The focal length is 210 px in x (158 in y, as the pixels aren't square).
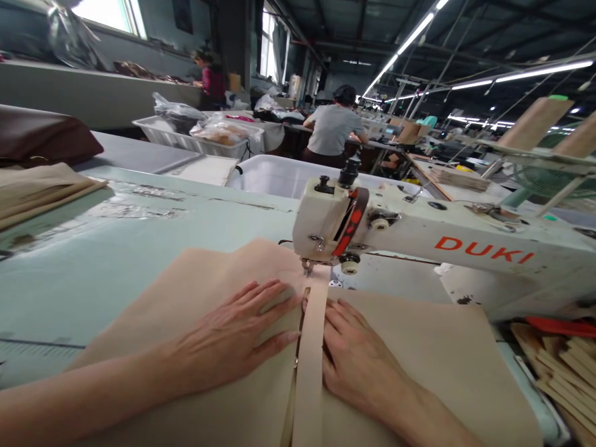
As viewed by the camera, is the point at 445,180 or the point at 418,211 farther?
the point at 445,180

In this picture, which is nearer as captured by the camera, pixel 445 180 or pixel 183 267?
pixel 183 267

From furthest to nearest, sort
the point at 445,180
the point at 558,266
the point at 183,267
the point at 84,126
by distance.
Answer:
1. the point at 445,180
2. the point at 84,126
3. the point at 183,267
4. the point at 558,266

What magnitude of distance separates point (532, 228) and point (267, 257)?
0.366m

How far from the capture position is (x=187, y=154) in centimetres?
84.9

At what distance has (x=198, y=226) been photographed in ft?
1.419

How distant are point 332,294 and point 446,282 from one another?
0.756 feet

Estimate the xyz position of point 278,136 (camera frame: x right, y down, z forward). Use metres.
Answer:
(-0.157, -0.998, 1.811)

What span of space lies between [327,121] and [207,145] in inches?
34.60

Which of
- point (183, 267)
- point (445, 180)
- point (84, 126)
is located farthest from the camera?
point (445, 180)

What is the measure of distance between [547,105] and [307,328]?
56.7 centimetres

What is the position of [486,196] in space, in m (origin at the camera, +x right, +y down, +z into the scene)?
(1.203, -0.230, 1.158)

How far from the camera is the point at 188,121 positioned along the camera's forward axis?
1.357 metres

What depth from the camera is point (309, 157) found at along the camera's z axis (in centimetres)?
180.4

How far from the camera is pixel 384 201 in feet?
0.657

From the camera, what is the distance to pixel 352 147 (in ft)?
6.873

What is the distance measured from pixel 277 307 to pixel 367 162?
2.329 metres

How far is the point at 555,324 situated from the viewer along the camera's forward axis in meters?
0.239

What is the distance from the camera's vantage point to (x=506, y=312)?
0.272 metres

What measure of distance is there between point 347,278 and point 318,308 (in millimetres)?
100

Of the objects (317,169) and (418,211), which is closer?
(418,211)

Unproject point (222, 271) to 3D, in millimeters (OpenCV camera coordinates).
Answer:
(-113, 98, 344)

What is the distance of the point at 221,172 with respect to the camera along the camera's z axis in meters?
0.756
